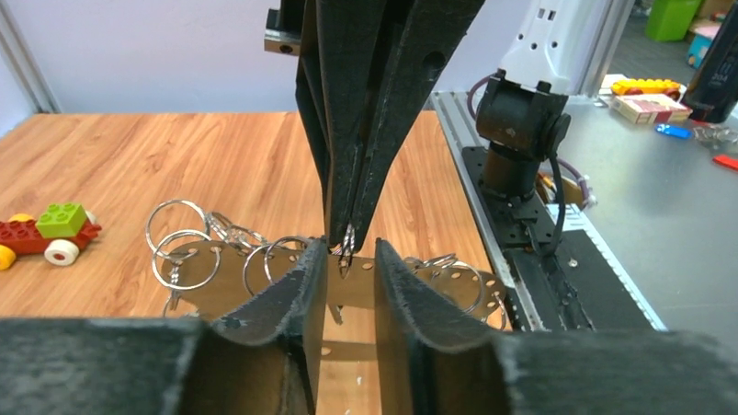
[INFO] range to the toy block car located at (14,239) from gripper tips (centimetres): 43.8
